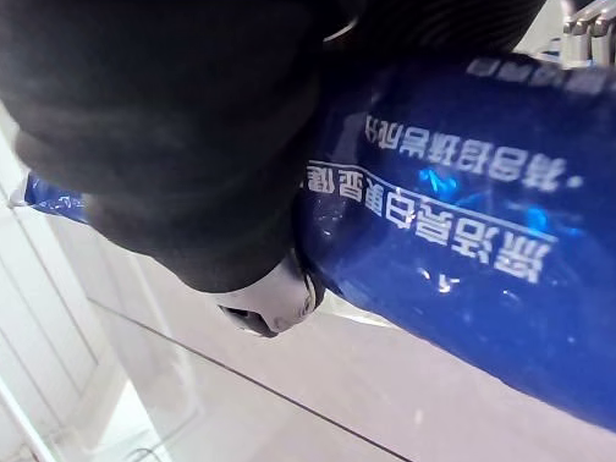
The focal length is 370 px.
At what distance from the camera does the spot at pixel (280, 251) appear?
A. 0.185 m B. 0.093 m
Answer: B. 0.093 m
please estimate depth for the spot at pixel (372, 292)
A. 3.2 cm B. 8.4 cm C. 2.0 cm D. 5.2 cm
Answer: B. 8.4 cm
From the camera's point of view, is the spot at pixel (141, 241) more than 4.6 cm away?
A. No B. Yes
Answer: B. Yes
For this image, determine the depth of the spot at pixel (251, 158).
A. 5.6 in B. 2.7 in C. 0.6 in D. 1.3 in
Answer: B. 2.7 in
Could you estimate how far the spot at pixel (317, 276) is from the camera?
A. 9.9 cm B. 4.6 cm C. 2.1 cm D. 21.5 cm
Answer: A. 9.9 cm
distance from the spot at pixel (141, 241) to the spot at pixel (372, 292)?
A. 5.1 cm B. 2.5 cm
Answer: A. 5.1 cm
